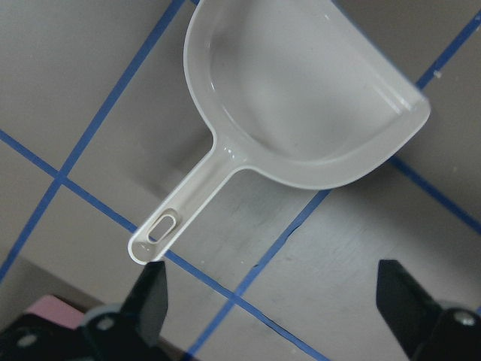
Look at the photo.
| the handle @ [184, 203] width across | 0.029 metres. |
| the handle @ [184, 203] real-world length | 0.129 metres. |
